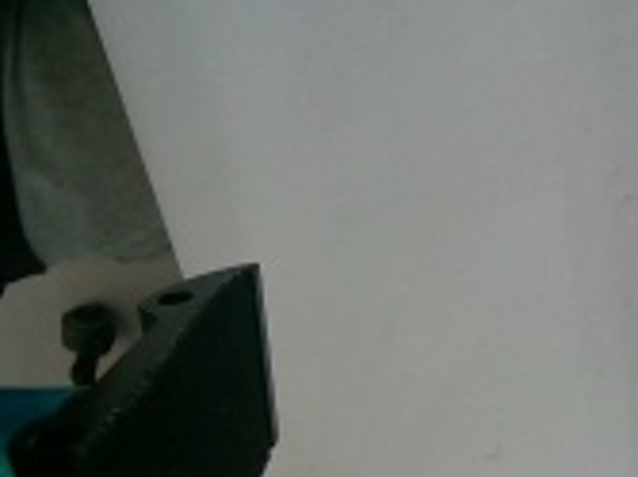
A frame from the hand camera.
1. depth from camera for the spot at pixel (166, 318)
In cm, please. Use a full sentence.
Looking through the camera, the spot at pixel (166, 318) is about 9.1 cm away.
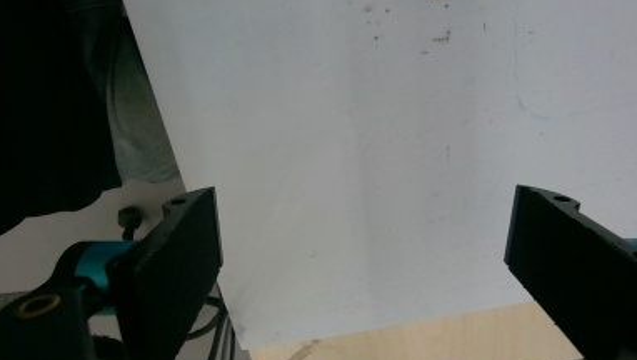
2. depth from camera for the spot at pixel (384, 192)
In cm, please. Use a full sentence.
Looking through the camera, the spot at pixel (384, 192) is about 33.0 cm away.
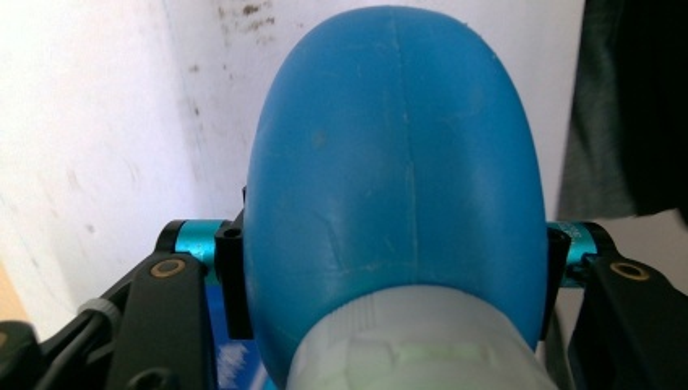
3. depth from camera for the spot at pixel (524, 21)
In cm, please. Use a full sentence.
Looking through the camera, the spot at pixel (524, 21) is about 25.7 cm away.
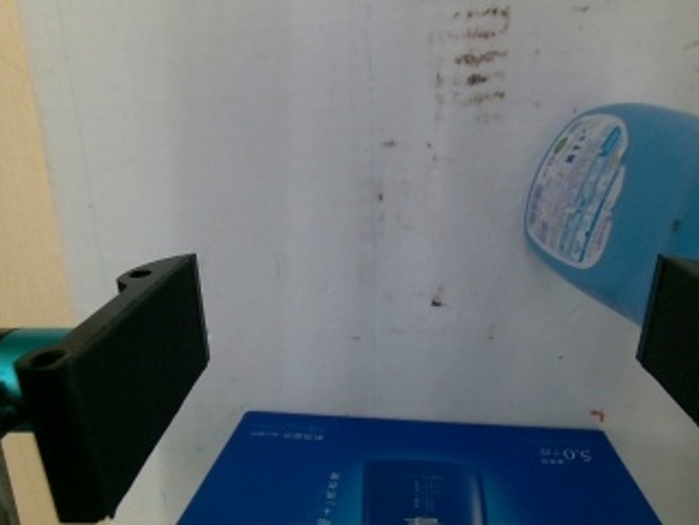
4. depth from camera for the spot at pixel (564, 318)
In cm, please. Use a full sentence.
Looking through the camera, the spot at pixel (564, 318) is about 29.9 cm away.
